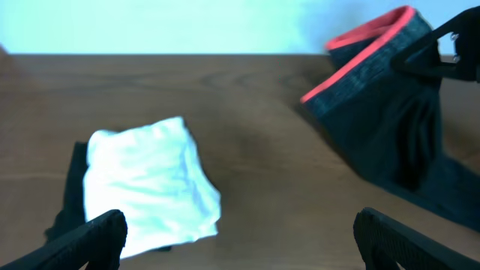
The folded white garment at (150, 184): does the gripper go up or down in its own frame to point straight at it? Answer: down
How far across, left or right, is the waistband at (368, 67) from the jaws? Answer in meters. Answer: 0.158 meters right
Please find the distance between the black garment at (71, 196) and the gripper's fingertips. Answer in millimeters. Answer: 414 millimeters
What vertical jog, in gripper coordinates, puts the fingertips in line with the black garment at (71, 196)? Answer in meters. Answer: 0.192 meters down
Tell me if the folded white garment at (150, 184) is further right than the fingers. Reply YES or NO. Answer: NO
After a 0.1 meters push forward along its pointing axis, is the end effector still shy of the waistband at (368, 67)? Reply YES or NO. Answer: YES
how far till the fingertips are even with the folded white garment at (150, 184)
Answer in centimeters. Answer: 25.1 centimeters
